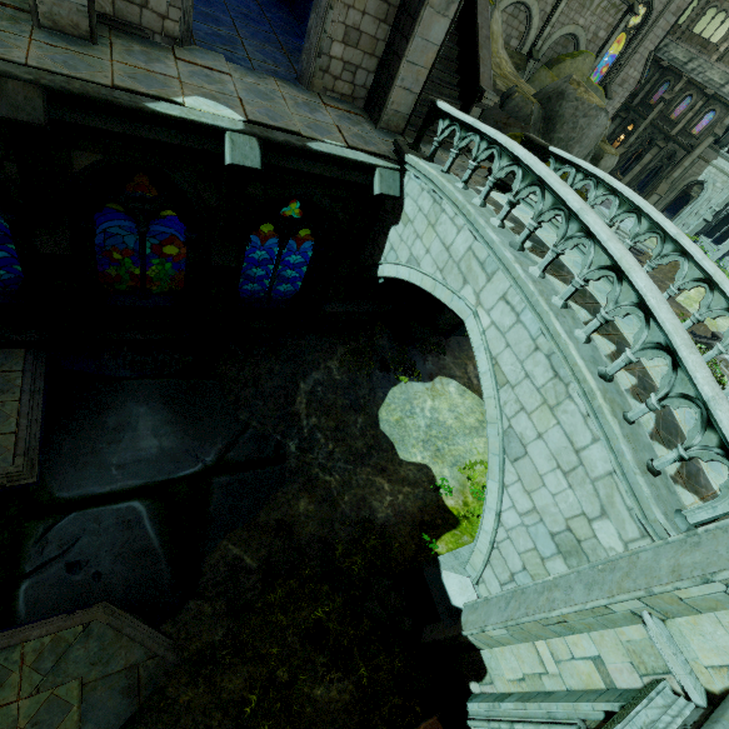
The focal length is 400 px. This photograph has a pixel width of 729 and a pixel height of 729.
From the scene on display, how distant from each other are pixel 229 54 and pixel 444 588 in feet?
41.2

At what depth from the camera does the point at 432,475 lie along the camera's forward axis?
11749mm

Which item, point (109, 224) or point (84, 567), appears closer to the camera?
point (84, 567)

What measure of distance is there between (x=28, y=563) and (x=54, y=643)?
1618mm

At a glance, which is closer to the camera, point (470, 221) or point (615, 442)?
point (615, 442)

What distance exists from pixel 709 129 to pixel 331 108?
123ft

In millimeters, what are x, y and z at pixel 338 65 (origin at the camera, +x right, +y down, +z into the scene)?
(-607, -7195, 9585)

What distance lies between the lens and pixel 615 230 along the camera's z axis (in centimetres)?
3032

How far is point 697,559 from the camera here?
13.8ft

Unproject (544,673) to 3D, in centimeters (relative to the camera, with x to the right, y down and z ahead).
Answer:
(291, 496, 638)

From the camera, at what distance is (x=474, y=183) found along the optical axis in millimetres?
10382

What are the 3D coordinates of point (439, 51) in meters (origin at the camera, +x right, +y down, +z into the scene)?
(1.74, -7.15, 9.01)

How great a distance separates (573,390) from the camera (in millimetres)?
5941

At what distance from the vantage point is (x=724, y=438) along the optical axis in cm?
451

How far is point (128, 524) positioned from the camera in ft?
28.6

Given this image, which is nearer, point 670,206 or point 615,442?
point 615,442

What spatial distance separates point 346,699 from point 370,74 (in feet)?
45.7

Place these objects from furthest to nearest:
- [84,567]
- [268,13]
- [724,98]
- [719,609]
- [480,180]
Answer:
[724,98]
[268,13]
[480,180]
[84,567]
[719,609]

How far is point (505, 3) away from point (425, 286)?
2521cm

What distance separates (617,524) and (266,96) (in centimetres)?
1030

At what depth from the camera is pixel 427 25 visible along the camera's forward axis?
8537 millimetres

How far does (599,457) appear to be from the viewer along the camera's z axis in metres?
5.65

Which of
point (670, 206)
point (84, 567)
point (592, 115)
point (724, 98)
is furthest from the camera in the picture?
point (670, 206)
